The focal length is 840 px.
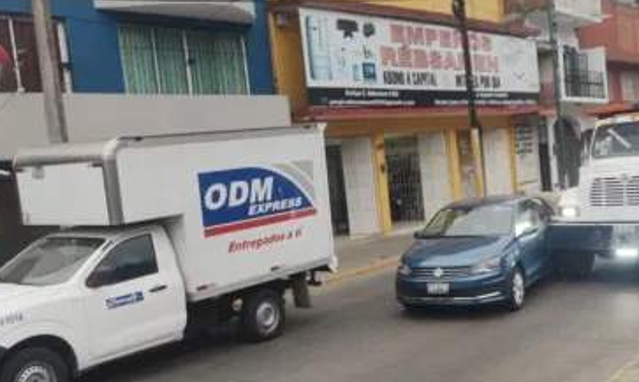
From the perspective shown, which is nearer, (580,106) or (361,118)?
(361,118)

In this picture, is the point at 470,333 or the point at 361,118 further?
the point at 361,118

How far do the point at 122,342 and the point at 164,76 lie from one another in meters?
9.19

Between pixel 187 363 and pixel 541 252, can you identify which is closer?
pixel 187 363

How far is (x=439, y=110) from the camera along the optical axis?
74.5 feet

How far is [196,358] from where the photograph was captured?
9.76 metres

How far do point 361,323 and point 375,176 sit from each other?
1159 cm

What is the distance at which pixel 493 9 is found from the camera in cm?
2801

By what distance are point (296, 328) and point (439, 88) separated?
13.0 metres

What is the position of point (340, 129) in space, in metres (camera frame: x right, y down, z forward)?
(0.53, -1.52, 20.99)

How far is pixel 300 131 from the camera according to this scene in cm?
1086

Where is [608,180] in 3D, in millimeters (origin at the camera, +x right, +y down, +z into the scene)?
(4104, -152, 11829)

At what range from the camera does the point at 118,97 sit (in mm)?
14819

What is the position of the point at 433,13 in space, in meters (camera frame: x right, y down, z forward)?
(3.12, -4.82, 23.04)

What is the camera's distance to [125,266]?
28.6ft

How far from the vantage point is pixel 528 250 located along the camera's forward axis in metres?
11.4

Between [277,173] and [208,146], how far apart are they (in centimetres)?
116

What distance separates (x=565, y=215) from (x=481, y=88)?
41.3 feet

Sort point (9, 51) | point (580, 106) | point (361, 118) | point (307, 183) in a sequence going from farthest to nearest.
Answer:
point (580, 106) → point (361, 118) → point (9, 51) → point (307, 183)

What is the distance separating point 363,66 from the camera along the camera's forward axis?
19.9 metres

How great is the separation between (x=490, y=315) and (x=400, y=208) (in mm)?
14920

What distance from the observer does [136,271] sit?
28.9 ft

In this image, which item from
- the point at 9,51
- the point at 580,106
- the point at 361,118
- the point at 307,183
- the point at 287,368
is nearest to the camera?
the point at 287,368
